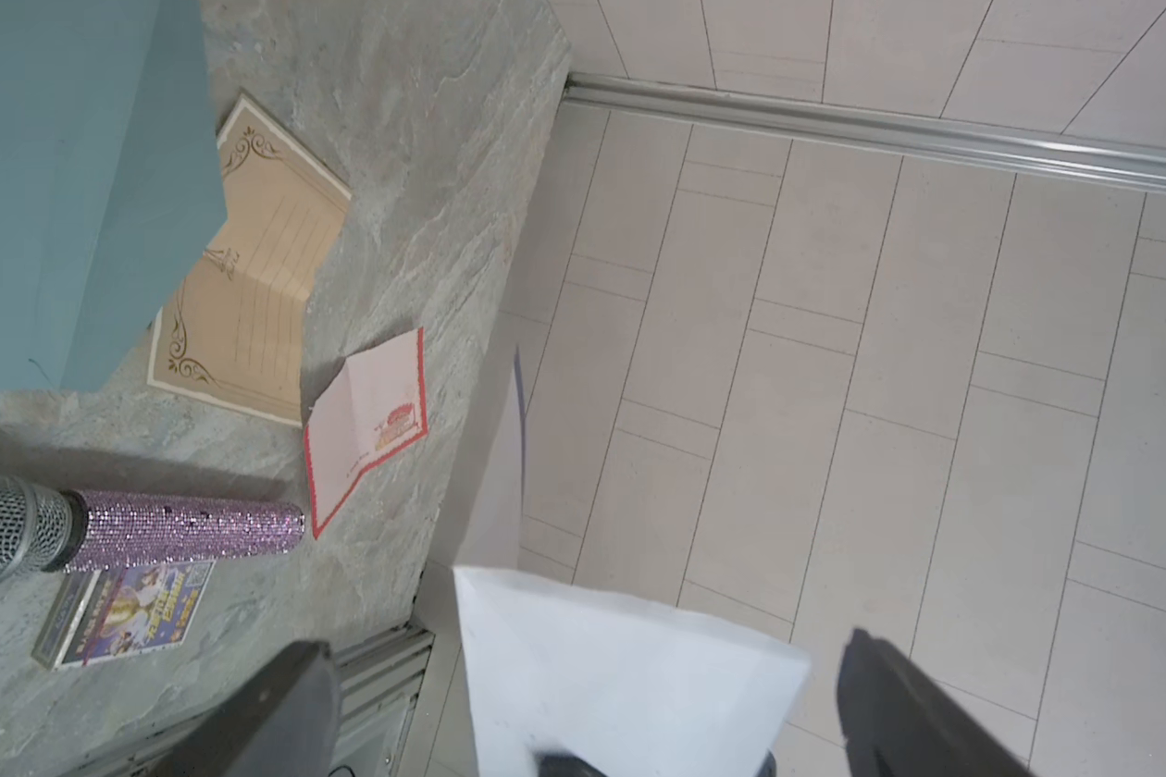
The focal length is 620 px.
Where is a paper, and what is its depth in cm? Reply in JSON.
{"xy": [225, 355], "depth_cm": 40.7}
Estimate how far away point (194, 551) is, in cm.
40.0
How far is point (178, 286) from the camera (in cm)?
35.7
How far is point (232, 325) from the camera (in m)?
0.419
